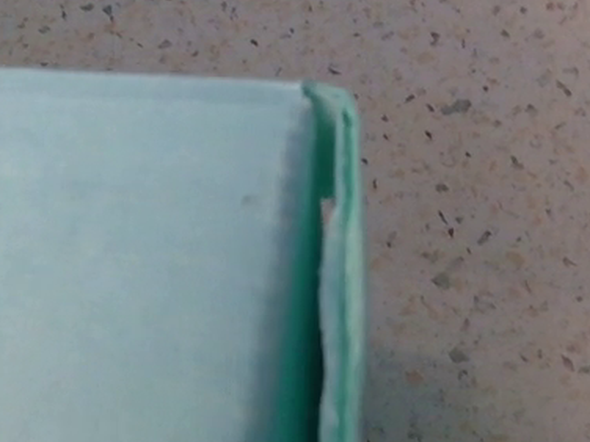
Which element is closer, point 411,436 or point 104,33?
point 411,436

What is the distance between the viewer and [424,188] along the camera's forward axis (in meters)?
0.149

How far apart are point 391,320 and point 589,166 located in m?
0.059

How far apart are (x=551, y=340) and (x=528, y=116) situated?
0.179ft

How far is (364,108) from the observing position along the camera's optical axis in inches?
6.22

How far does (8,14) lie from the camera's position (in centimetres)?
18.8

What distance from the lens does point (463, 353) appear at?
0.136 meters

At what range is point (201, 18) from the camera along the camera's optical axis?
175 millimetres

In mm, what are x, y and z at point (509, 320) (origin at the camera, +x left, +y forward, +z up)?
(-48, 137, -23)

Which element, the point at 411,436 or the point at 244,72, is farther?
the point at 244,72

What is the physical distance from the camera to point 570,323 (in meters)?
0.134

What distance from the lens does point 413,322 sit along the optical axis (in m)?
0.140

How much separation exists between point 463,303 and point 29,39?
144 millimetres

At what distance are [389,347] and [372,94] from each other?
0.064 meters

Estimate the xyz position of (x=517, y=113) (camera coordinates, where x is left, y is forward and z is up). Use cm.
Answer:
(-5.5, 15.1, 2.6)

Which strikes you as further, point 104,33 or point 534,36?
point 104,33

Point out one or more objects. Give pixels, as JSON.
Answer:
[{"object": "doubled-over wall", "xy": [336, 334]}]

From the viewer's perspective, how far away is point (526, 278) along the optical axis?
0.139 meters
